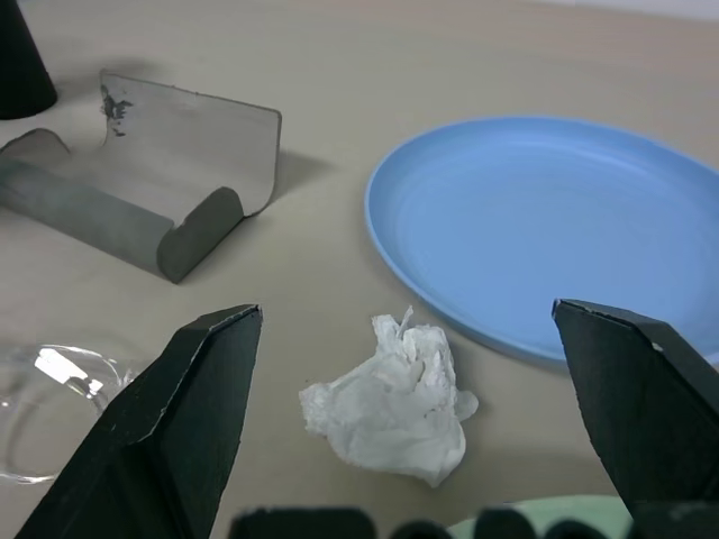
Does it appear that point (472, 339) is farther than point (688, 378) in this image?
Yes

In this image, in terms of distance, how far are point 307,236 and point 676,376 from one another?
19.5 centimetres

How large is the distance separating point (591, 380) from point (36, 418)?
20.1 cm

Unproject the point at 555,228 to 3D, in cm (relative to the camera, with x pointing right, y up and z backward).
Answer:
(10.9, 2.2, -23.6)

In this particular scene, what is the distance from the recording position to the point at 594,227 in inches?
9.29

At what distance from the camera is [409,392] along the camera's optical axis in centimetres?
15.7

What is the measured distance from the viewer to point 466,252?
0.224 metres

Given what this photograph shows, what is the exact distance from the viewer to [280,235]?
244 millimetres

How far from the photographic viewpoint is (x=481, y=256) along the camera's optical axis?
0.222 meters

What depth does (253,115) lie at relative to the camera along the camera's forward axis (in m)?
0.241

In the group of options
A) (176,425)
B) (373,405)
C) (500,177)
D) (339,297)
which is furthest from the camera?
(500,177)

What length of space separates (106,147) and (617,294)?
32.9cm

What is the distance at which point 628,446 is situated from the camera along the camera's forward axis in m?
0.074

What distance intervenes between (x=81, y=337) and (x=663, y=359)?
219 millimetres

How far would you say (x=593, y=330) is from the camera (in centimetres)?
8.5

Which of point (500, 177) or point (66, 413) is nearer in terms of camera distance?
point (66, 413)

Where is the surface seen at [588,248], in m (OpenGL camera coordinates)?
(0.121, 0.010, -0.225)

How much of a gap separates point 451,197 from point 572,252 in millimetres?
70

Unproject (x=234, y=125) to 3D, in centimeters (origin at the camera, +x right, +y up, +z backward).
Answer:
(-6.7, 8.2, -25.0)

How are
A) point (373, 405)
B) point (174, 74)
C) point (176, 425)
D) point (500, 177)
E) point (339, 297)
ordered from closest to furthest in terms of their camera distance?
point (176, 425)
point (373, 405)
point (339, 297)
point (500, 177)
point (174, 74)

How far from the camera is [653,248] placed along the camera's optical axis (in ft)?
0.730

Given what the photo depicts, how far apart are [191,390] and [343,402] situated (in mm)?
95
